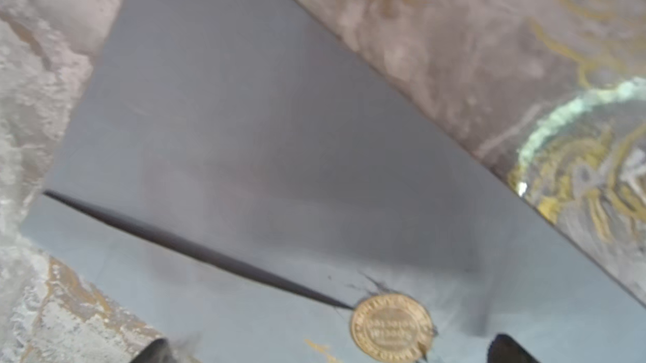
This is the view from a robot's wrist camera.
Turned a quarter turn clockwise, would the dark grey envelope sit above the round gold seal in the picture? Yes.
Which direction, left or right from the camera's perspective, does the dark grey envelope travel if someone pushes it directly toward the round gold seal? Right.
